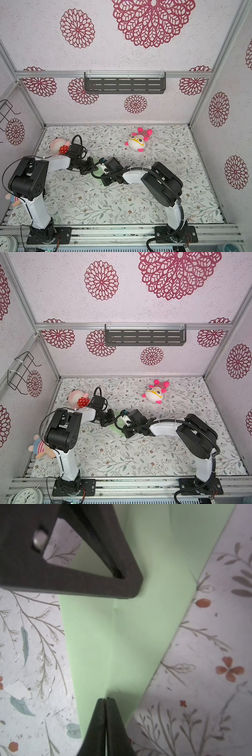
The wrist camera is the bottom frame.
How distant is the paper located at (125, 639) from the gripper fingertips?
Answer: 4.5 cm
